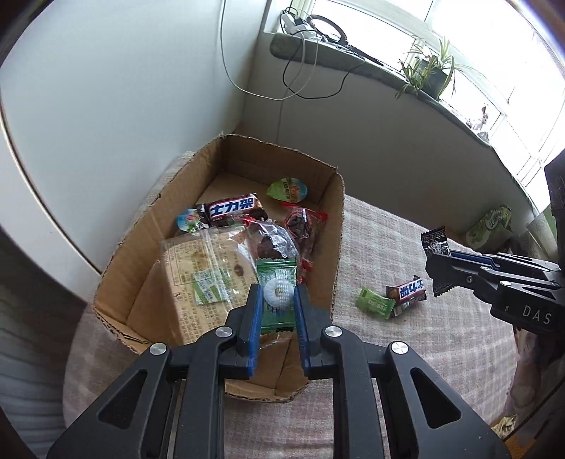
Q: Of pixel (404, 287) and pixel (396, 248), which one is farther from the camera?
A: pixel (396, 248)
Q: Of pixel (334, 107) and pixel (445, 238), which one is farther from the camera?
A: pixel (334, 107)
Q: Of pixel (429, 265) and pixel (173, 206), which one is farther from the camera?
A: pixel (173, 206)
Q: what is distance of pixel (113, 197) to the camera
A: 19.2 cm
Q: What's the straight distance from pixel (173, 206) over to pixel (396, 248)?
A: 31.0 cm
